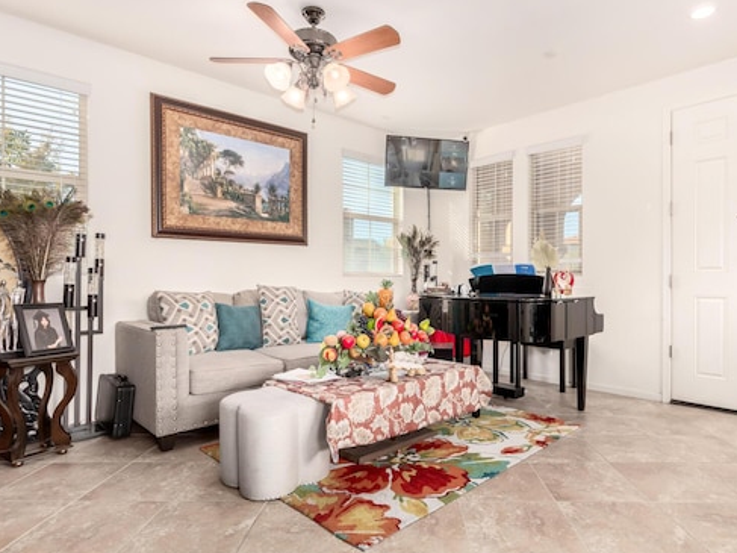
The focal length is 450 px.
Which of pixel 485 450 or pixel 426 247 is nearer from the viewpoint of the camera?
pixel 485 450

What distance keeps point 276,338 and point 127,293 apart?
119 centimetres

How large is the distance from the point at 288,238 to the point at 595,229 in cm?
301

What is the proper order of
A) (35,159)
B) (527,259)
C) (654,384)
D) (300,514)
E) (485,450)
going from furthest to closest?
(527,259) → (654,384) → (35,159) → (485,450) → (300,514)

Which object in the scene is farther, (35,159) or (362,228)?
(362,228)

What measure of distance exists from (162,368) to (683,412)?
3.91m

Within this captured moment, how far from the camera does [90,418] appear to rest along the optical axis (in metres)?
3.32

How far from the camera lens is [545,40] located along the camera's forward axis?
3208 mm

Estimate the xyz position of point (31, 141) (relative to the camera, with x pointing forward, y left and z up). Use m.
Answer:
(3.26, 2.31, 0.93)

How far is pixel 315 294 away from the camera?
4.47 metres

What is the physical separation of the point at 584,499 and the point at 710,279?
8.27 ft

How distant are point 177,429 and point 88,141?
2208 mm

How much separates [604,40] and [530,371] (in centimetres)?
315

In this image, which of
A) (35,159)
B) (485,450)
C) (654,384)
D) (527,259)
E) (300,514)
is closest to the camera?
(300,514)

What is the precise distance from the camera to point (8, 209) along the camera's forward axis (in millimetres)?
2889

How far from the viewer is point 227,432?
92.0 inches

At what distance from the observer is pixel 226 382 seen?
3084 millimetres

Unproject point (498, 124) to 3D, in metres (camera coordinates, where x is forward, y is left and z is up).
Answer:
(5.08, -1.49, 1.73)

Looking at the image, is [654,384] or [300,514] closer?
[300,514]

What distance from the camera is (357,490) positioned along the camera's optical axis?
7.43ft

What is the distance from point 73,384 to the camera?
2.96m

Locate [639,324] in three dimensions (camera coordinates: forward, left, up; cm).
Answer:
(398, -248, -44)

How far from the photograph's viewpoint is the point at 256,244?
4381 millimetres
